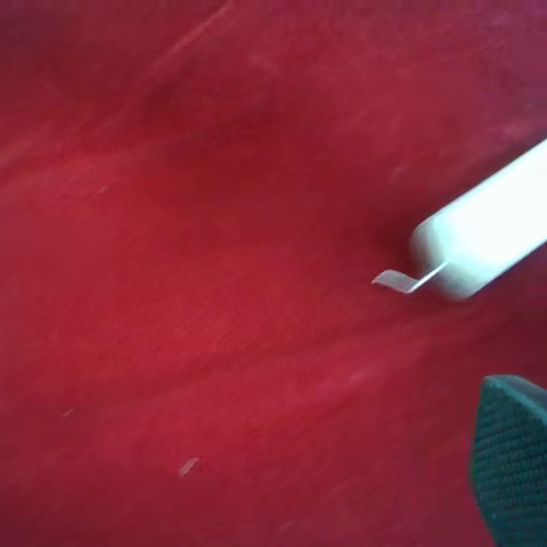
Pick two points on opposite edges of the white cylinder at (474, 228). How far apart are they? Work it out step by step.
True size: about 4.9 cm
Edge pixels: (455, 200), (504, 273)
Size in pixels = sqrt((504 - 455)^2 + (273 - 200)^2) = 88 px
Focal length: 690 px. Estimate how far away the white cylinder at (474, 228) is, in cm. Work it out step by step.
Depth = focal length * true size / size in pixels = 690 * 4.9 / 88 = 38.4 cm
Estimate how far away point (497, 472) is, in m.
0.111
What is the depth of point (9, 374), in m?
0.357
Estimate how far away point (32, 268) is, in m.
0.385
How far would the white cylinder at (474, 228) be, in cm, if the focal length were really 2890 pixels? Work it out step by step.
Depth = focal length * true size / size in pixels = 2890 * 4.9 / 88 = 160.9 cm
